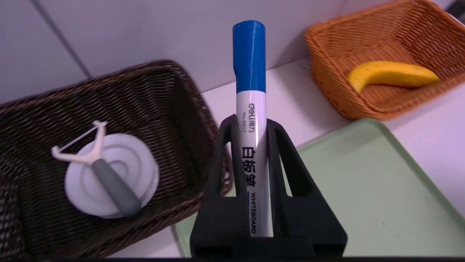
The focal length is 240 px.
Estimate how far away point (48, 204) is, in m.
0.310
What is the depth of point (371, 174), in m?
0.373
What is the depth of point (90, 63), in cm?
27.5
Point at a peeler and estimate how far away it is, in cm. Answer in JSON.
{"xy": [126, 201], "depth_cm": 26.8}
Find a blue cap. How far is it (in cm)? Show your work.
Pixel: (249, 29)
Edge pixels: (248, 20), (249, 90)
Apparent size = sqrt((249 - 248)^2 + (90 - 20)^2) = 70 px
Actual size ≈ 3.5 cm
Distance = focal length * actual size / apparent size = 240 * 3.5 / 70 = 12.0 cm
